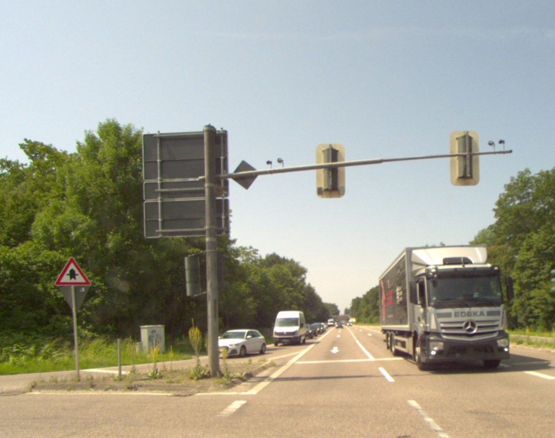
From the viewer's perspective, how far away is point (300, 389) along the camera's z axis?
33.8 feet

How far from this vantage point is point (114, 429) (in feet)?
22.6

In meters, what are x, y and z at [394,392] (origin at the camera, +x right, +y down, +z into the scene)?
(2.61, 3.80, 8.82)

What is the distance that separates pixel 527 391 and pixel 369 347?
16.2 m

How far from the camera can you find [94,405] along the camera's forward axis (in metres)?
9.26

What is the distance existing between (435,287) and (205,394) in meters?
7.95

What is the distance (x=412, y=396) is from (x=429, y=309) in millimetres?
3889

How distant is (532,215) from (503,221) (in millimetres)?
4967

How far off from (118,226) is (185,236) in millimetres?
21034

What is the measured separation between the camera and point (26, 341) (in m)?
21.3

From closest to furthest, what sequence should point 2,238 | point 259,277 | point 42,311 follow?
point 42,311, point 2,238, point 259,277

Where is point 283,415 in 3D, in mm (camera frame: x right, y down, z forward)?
(115, 3492, 7250)

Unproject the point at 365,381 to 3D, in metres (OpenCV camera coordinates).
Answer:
(2.39, 4.33, 10.91)

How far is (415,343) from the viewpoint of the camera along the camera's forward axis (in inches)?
492

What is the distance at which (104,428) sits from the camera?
702cm

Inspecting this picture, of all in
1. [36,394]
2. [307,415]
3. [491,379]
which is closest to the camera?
[307,415]

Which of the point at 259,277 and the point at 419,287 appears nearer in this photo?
the point at 419,287

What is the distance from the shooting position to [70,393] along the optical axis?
1063 cm

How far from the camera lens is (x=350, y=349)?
22.8m

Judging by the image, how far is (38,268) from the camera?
25.8 meters

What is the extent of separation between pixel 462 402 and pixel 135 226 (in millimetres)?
23381

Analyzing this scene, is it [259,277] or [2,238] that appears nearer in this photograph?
[2,238]

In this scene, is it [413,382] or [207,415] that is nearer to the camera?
[207,415]
